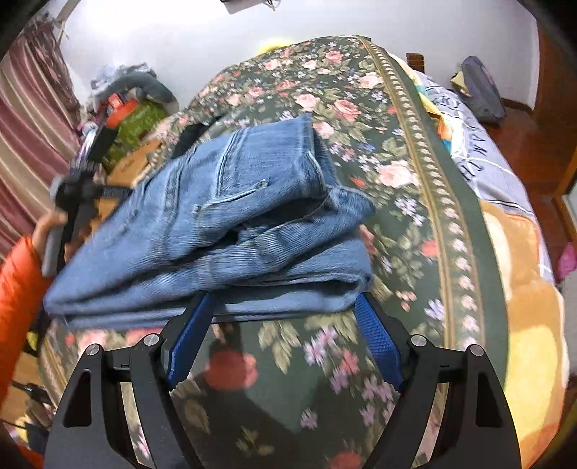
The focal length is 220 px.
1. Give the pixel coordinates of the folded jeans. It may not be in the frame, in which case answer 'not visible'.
<216, 224>
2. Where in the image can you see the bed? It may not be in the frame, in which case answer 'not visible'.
<415, 188>
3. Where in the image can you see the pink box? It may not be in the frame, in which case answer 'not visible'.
not visible
